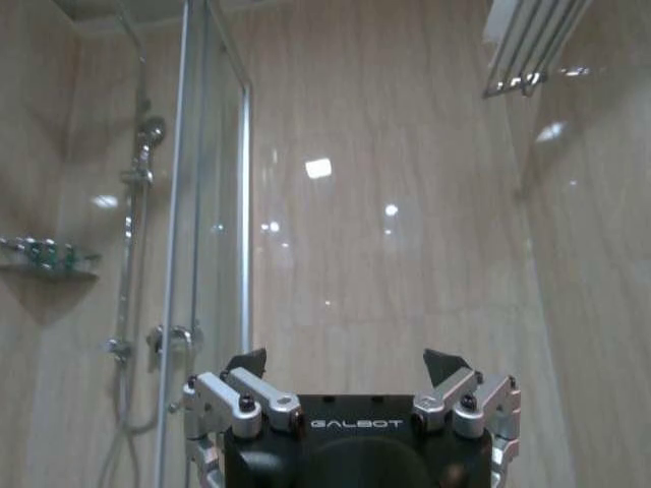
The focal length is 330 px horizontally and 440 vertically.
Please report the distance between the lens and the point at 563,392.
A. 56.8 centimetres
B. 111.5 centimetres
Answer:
B.
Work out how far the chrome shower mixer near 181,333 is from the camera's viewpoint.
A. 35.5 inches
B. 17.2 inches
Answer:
A.
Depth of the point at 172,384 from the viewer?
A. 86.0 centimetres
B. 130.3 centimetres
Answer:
A.
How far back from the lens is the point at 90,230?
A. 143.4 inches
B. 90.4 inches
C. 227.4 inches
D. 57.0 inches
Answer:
D.
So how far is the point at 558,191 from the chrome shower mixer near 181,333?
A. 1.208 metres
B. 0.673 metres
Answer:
A.
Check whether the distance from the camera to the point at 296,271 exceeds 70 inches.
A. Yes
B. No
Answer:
B.
